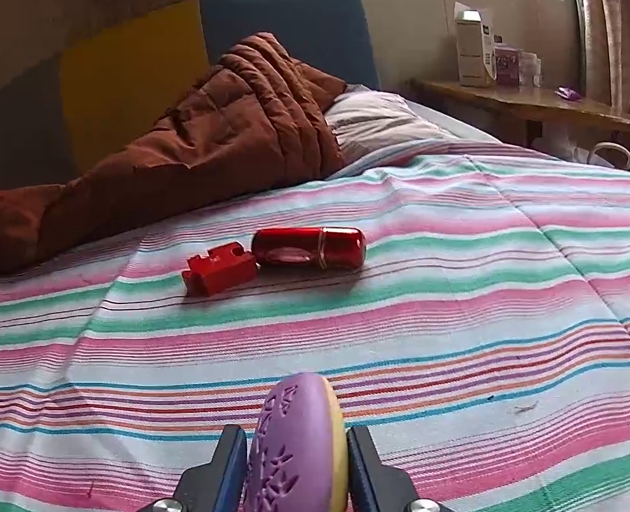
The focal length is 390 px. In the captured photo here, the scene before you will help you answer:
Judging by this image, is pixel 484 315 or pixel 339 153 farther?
pixel 339 153

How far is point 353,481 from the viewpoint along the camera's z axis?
0.292 feet

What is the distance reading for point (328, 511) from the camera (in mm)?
79

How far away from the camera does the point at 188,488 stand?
0.250 feet

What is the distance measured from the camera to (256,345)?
7.52 inches

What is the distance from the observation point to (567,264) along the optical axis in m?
0.220

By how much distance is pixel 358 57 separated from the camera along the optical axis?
0.814 metres

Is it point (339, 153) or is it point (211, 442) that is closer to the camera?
point (211, 442)

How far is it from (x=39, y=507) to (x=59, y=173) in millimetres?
928

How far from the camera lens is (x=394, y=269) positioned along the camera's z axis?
233 mm

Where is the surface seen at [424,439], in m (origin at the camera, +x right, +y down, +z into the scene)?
(0.044, 0.069, 0.132)

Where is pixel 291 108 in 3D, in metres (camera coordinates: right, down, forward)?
(-0.025, -0.172, 0.421)

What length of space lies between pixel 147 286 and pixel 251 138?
0.192 meters

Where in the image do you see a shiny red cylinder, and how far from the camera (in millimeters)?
(310, 249), 235 millimeters

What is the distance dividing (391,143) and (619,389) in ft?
1.224

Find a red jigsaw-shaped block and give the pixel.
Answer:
[219, 273]

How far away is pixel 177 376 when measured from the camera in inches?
6.97

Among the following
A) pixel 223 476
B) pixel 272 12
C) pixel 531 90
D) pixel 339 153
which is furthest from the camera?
pixel 531 90

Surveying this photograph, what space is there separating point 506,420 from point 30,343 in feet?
0.976
